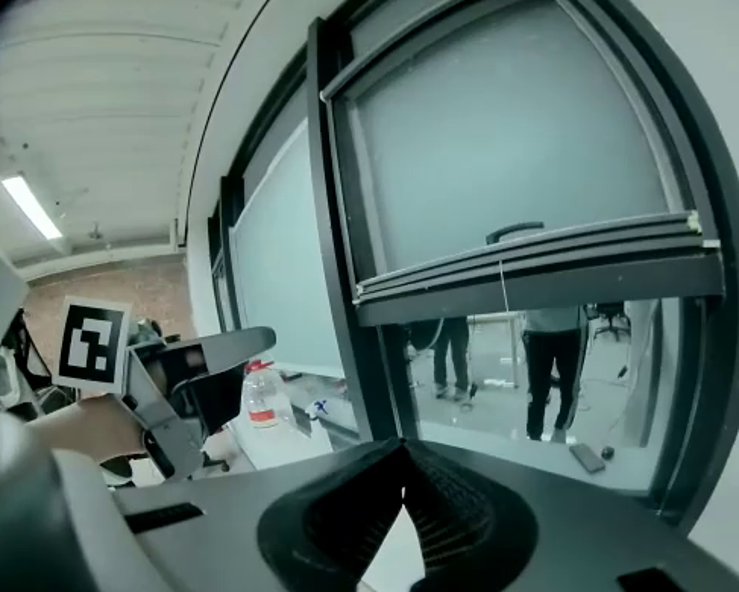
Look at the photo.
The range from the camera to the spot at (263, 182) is 139.3 centimeters.
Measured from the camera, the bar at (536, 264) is 34.6 centimeters away.
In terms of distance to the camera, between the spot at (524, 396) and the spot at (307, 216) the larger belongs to the spot at (307, 216).
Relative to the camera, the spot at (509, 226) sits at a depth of 44.0 centimeters.
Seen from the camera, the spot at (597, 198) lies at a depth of 30.4 centimeters.
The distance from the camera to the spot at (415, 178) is 61.4 centimeters.
